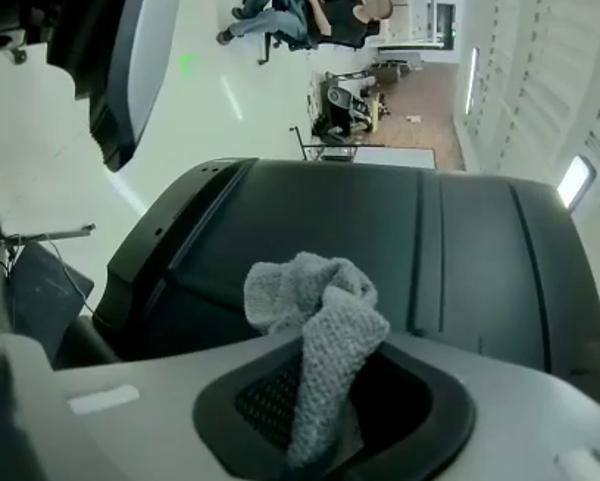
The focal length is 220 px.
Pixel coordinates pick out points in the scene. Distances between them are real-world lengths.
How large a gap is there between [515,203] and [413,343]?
0.976 feet

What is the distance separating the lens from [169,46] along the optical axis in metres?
0.064

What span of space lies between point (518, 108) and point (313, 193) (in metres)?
3.304

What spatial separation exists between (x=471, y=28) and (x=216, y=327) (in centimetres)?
481.8

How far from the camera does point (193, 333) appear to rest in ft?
0.804

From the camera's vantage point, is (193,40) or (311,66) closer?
(193,40)

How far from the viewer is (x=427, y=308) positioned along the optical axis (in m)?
0.185

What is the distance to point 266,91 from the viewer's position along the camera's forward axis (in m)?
2.004

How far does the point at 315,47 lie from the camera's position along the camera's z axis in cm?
154.5

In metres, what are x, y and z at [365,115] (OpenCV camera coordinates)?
(1.044, -2.084, 3.230)

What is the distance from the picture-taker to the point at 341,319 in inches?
3.37

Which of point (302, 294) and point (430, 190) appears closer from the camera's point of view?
point (302, 294)

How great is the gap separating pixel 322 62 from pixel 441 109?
2729 mm

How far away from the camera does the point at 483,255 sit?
0.194 meters

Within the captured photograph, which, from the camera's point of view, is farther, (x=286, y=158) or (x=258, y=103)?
(x=286, y=158)

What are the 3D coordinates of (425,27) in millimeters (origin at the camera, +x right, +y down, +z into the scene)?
(1944, -3517, 2294)

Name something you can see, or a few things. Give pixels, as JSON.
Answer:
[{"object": "cloth", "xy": [311, 325]}]

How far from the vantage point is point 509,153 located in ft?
6.314
